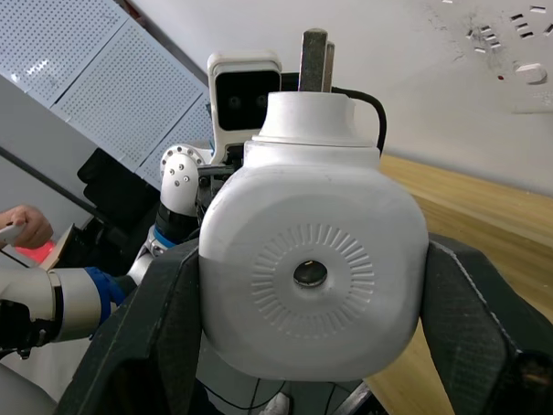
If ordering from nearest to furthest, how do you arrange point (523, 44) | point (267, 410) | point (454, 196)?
point (523, 44), point (454, 196), point (267, 410)

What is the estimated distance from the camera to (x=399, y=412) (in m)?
0.354

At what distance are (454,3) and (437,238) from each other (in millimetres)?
224

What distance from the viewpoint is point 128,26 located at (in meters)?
1.300

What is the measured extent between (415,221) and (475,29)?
22.7 cm

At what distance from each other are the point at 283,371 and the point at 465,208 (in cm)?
44.5

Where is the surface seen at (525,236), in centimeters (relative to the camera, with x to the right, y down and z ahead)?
(27.2, 3.2, 38.5)

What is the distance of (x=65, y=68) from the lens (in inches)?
51.24

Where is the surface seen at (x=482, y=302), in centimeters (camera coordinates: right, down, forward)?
(3.8, 1.7, 6.4)

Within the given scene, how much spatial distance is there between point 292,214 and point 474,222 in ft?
1.411

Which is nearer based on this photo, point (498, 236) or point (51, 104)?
point (498, 236)

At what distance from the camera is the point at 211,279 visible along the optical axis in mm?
88

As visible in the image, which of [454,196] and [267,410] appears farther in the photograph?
[267,410]

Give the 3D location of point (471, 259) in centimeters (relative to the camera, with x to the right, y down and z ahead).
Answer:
(4.2, 1.1, 7.6)

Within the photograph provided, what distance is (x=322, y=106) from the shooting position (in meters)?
0.091

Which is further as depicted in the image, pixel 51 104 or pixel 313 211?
pixel 51 104

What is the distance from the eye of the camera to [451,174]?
1.683 ft

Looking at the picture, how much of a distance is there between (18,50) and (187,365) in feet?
5.203

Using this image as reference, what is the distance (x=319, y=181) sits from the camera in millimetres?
84

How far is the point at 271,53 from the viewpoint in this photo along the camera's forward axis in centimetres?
23.1

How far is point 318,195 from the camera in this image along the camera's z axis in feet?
0.275

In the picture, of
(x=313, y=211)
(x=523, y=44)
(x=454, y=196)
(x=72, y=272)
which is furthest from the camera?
(x=454, y=196)

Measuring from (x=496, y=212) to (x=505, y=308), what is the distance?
42.8 centimetres
